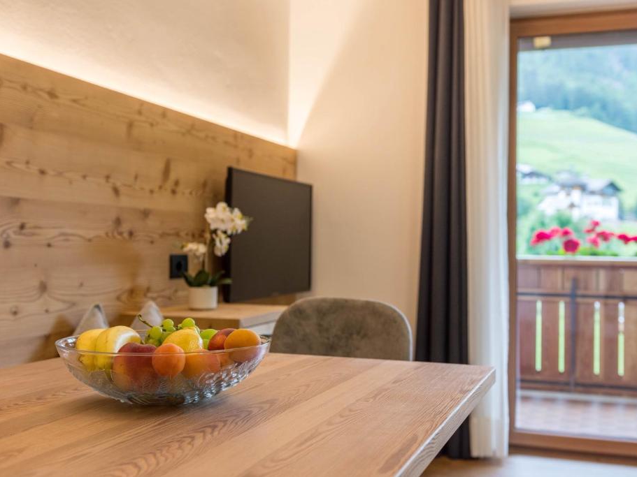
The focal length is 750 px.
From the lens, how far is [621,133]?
3713mm

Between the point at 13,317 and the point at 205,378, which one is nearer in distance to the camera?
the point at 205,378

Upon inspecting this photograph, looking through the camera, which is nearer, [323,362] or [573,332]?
[323,362]

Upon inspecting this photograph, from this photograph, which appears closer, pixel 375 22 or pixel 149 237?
pixel 149 237

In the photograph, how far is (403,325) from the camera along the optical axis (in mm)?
2152

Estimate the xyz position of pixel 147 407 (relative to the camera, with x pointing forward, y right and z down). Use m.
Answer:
(1.26, -0.29, 0.28)

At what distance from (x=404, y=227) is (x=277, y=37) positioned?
126 cm

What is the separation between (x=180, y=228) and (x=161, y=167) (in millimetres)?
292

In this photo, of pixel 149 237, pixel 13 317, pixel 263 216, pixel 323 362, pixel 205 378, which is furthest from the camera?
pixel 263 216

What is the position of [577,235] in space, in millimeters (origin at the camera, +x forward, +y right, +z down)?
(3757, 1305, -14)

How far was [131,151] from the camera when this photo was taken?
2824 mm

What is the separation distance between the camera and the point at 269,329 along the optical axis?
10.5ft

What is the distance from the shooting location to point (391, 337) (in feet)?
7.05

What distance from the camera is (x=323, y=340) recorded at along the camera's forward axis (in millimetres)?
2223

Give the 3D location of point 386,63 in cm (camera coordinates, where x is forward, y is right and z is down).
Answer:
(412, 37, -96)

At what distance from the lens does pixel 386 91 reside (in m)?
4.12

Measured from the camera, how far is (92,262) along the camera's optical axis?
265cm

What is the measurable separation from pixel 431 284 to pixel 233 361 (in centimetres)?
269

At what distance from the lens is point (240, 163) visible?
11.9ft

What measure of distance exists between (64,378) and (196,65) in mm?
2077

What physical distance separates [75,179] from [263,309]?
3.42ft

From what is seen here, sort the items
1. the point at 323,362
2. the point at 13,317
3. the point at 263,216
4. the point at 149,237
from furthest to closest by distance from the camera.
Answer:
the point at 263,216
the point at 149,237
the point at 13,317
the point at 323,362

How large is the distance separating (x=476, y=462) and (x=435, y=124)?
171 cm
